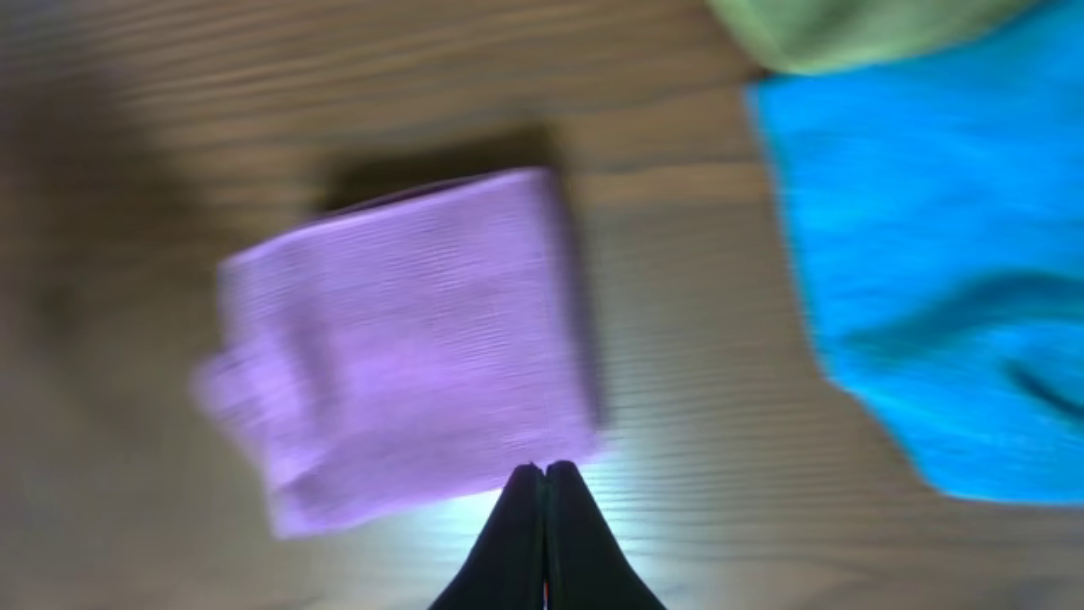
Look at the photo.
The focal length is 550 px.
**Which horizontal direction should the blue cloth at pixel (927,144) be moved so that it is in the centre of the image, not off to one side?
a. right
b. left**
b

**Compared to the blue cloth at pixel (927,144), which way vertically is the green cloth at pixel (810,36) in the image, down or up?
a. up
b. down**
a

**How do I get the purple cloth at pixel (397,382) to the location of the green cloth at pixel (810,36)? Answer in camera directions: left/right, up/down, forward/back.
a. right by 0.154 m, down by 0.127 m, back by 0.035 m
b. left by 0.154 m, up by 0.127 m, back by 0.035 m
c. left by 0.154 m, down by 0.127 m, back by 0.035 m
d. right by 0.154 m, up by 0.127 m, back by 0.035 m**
d

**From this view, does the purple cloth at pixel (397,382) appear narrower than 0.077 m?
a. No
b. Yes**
a

